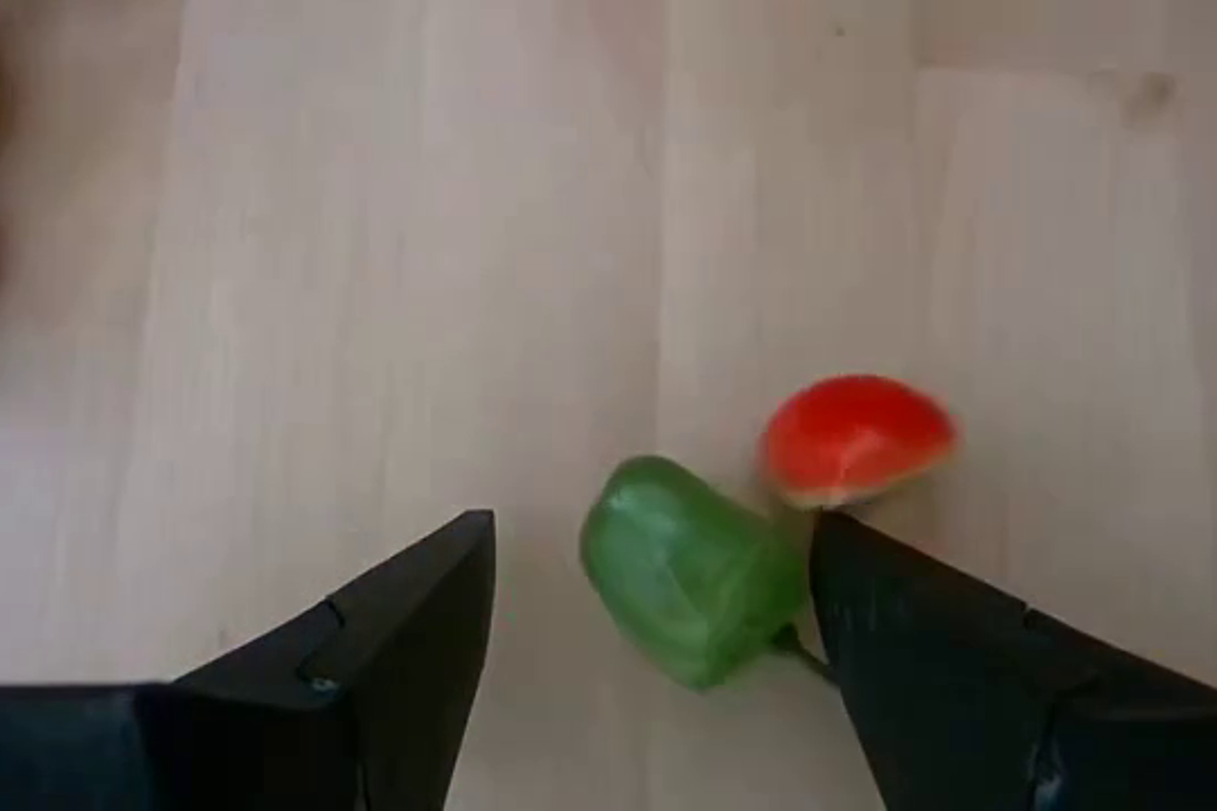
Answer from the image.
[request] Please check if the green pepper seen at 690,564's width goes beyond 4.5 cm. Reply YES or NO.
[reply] NO
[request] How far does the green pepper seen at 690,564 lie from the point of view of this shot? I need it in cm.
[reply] about 10.2 cm
